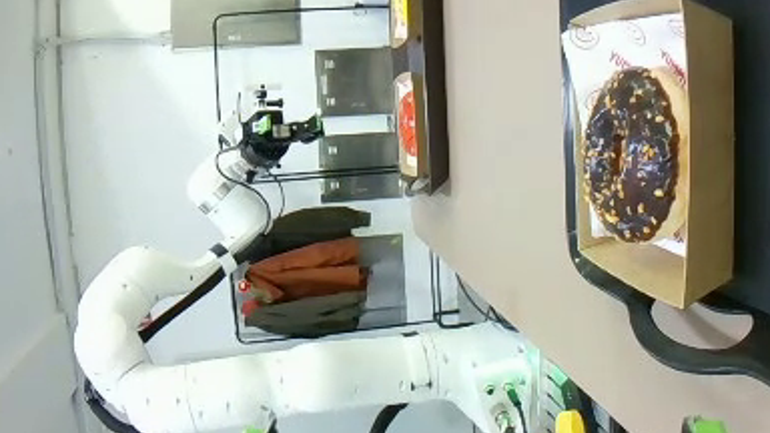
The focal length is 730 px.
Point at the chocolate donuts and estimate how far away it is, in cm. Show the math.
Pixel: (628, 155)
Opposite edges: (631, 67), (631, 241)
Size in the image = 241 − 67 = 174 px
True size ≈ 9.2 cm
Depth = focal length × true size ÷ size in the image = 730 × 9.2 ÷ 174 = 38.6 cm
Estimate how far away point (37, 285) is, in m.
3.639
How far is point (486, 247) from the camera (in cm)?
81.6
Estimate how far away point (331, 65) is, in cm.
442.7
